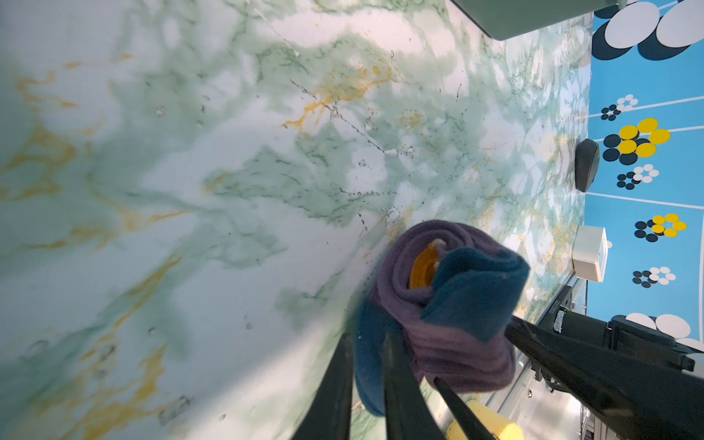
What's the z-distance of the spot at x=502, y=69 from the camera? Roughly is fine. Don't use digits.
Answer:
Two hundred forty-one millimetres
What is the depth value of the spot at x=284, y=286? Roughly is fine. Don't use digits.
Answer:
One hundred ten millimetres
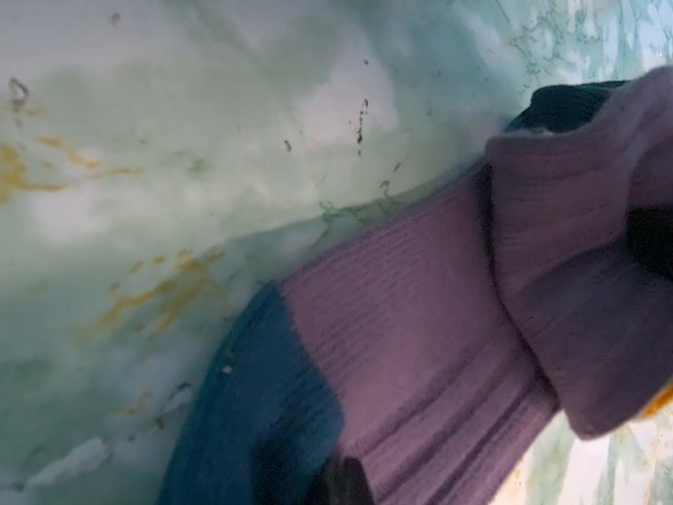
What's the z-distance of the spot at x=300, y=36 from the camera? Roughly is fine. Don't use digits.
Answer:
One hundred five millimetres
What is the depth value of the spot at x=216, y=384? Roughly is fine. Don't use digits.
Answer:
Eighty-six millimetres
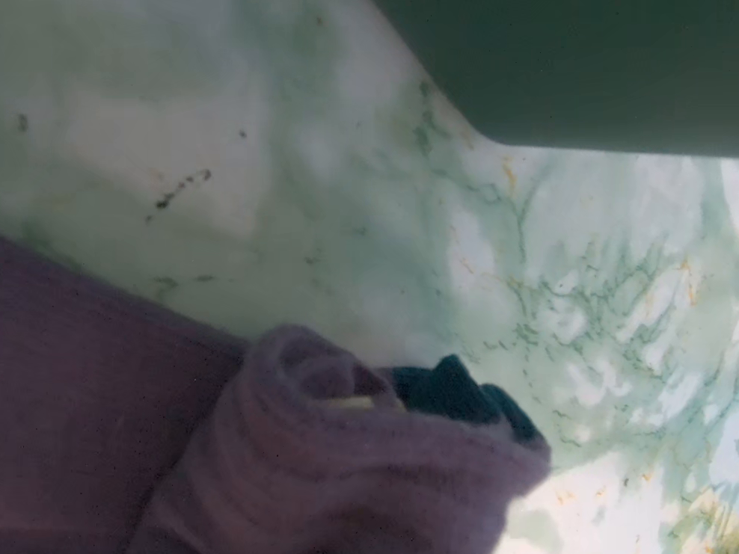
What's the z-distance of the spot at x=247, y=283 from the camera? Roughly is fine. Don't use digits.
Answer:
One hundred five millimetres
What is the depth value of the spot at x=80, y=87? Roughly is fine. Don't use digits.
Answer:
Eighty-four millimetres
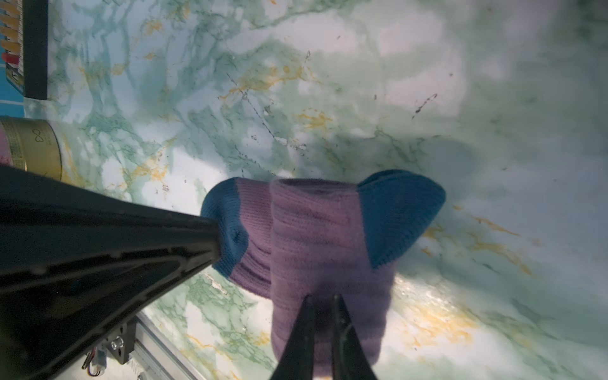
What's the z-distance of the spot at x=93, y=199 from the camera? Roughly is fine. Don't use digits.
Answer:
Seventy-six millimetres
What is the depth value of the spot at x=317, y=364? Roughly is fine. Don't use digits.
Answer:
Ninety-one millimetres
